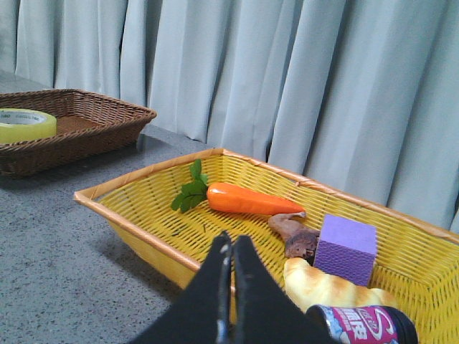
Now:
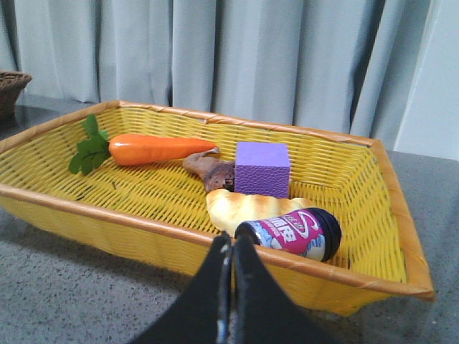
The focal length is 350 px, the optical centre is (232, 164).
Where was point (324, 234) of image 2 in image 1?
[398, 341]
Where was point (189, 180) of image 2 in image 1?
[271, 238]
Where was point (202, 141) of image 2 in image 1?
[291, 202]
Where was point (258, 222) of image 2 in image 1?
[331, 310]
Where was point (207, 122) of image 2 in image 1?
[299, 184]
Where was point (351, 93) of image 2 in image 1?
[457, 183]
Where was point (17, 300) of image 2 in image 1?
[111, 318]
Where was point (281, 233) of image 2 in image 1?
[352, 329]
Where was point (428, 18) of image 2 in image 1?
out of view
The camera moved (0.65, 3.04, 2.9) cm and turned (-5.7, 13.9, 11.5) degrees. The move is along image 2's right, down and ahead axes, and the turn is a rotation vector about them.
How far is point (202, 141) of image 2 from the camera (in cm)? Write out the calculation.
Match in image 1: (291, 202)
Lens distortion: small
Without the rotation = (291, 202) rotated by (5.7, -13.9, -11.5) degrees = (209, 163)
Disparity in y = 163 − 141 = 22 px
Pixels from centre = 163 − 164 = -1 px
Depth = (focal length × move down − pixels from centre × move ahead) / disparity = (350 × 3.04 − (-1) × 2.9) / 22 = (1064 − (-2.9)) / 22 = 1066.9 / 22 = 48.5 cm
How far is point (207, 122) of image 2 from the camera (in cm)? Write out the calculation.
Match in image 1: (299, 184)
Lens distortion: small
Without the rotation = (299, 184) rotated by (5.7, -13.9, -11.5) degrees = (213, 144)
Disparity in y = 144 − 122 = 22 px
Pixels from centre = 144 − 164 = -20 px
Depth = (focal length × move down − pixels from centre × move ahead) / disparity = (350 × 3.04 − (-20) × 2.9) / 22 = (1064 − (-58)) / 22 = 1122 / 22 = 51.0 cm
